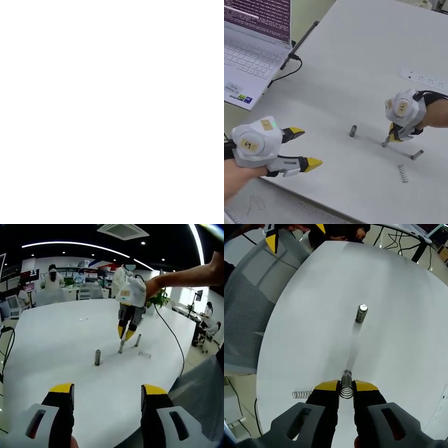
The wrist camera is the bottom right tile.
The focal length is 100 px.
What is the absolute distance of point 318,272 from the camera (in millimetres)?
234

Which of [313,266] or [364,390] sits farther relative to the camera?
[313,266]

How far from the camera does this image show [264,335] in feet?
0.708

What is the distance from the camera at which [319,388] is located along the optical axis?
87 millimetres

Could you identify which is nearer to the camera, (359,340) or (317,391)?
(317,391)

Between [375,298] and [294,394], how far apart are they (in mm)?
285

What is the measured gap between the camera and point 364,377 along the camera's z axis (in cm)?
17.3

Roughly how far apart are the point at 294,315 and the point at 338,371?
0.157 meters

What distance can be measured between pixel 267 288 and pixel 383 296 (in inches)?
13.02

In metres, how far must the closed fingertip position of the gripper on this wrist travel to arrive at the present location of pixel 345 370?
0.056

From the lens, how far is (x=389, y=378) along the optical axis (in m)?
0.166

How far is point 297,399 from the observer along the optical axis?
177 millimetres

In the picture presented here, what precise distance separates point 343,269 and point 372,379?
0.279 metres

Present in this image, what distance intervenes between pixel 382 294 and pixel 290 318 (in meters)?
0.223

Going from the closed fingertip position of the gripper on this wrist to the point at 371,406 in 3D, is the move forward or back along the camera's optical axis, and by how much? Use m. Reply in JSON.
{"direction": "back", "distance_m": 0.071}

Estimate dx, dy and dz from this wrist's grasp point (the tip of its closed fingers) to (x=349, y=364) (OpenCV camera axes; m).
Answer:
(0.010, -0.011, 0.058)

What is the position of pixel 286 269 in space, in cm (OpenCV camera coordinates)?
(-17.0, -21.9, 24.2)

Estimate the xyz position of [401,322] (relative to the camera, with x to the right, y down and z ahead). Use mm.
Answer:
(144, -30, 184)

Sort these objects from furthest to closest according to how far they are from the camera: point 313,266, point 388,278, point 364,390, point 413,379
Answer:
point 313,266 > point 388,278 > point 413,379 > point 364,390

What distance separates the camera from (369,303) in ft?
0.657

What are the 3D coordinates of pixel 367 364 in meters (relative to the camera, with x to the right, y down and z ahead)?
(0.061, 0.054, 0.177)

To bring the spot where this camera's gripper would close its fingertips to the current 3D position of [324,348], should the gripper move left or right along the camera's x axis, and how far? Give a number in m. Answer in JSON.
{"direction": "left", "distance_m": 0.037}

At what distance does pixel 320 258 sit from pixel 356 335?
279mm

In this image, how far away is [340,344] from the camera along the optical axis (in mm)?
190

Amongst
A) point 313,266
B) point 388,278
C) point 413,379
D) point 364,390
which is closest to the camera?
point 364,390

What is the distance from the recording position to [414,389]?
0.494ft

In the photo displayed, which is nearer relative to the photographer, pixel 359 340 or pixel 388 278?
pixel 359 340
